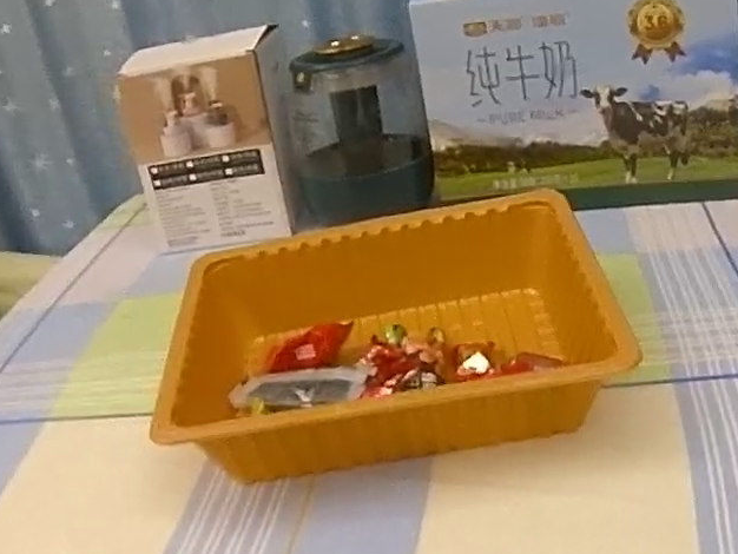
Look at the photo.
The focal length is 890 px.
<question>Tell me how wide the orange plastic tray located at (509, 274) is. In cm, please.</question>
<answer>27.2 cm</answer>
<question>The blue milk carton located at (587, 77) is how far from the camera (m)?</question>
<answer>0.687 m</answer>
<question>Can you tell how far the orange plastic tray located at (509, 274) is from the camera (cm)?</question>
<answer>63.1 cm</answer>
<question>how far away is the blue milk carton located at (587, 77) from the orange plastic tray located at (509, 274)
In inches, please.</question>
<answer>7.9 in</answer>
